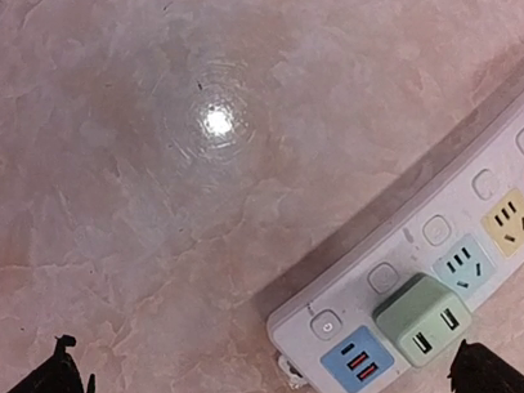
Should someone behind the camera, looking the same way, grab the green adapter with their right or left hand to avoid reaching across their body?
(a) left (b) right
b
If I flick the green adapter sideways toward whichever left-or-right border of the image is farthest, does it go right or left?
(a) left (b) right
a
